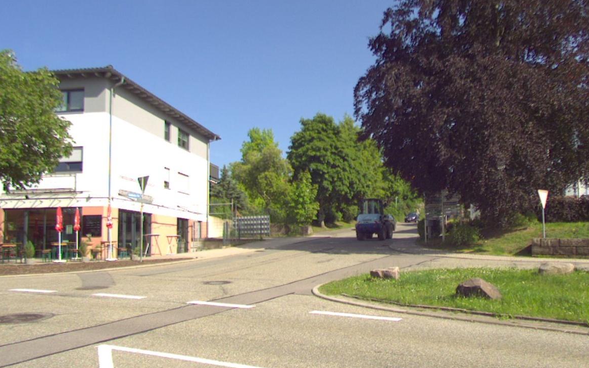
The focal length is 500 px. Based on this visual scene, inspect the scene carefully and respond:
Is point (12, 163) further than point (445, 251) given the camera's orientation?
No

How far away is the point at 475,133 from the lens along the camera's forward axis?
71.3ft

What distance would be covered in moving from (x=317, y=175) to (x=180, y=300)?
37009 mm

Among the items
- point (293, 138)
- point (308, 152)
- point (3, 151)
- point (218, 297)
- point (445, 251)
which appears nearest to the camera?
point (218, 297)

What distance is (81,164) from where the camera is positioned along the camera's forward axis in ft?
83.3

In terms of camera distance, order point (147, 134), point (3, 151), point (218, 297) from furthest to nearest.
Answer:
point (147, 134), point (3, 151), point (218, 297)

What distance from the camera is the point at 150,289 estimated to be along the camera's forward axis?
13774mm

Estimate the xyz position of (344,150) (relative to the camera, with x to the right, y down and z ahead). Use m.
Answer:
(4.81, -3.03, 47.60)

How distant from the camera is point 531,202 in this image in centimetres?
2126

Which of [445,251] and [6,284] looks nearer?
[6,284]

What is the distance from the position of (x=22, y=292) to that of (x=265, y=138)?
58.4m

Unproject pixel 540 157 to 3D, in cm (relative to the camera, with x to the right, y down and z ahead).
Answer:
(1012, -107, 2016)

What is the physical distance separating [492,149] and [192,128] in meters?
20.8

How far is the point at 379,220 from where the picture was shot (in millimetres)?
31619

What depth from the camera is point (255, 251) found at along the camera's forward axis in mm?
28285

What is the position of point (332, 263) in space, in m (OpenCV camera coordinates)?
(1.60, 3.19, 20.68)

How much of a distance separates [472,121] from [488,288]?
11.7 m

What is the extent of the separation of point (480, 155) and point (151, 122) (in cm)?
1846

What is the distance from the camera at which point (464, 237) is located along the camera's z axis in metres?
23.2

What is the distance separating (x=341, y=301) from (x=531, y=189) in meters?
16.8

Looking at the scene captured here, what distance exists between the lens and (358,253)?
989 inches

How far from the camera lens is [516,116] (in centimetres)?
1933

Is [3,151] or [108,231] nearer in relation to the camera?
[3,151]
